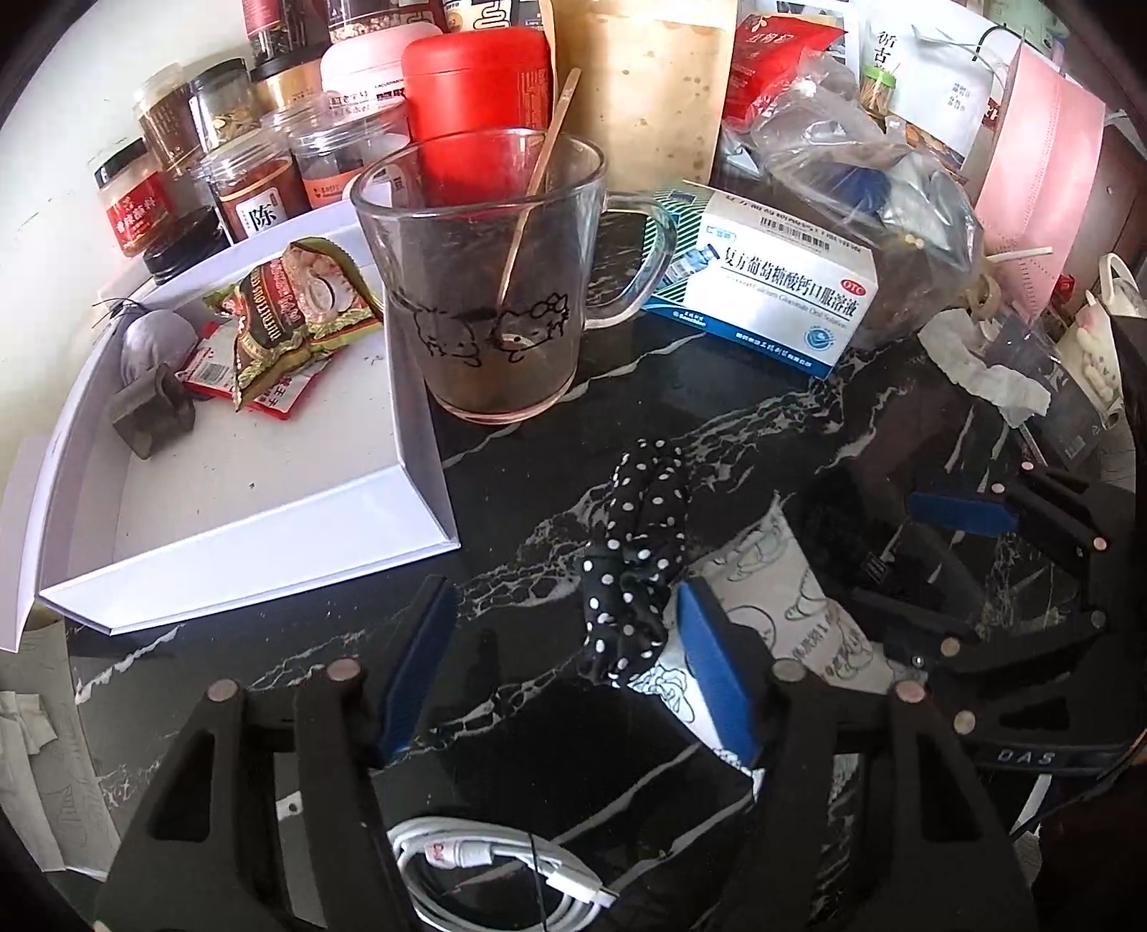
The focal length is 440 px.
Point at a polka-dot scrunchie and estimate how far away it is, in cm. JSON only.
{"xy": [635, 567], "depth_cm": 12.6}
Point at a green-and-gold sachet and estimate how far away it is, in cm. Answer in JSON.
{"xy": [302, 316], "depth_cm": 17.9}
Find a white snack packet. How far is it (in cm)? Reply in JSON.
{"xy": [811, 624], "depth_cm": 10.6}
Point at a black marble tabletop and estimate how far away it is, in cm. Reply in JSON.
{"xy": [545, 474], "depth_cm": 18.6}
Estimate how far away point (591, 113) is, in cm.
24.4
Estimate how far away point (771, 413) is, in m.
0.204
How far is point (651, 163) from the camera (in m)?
0.274
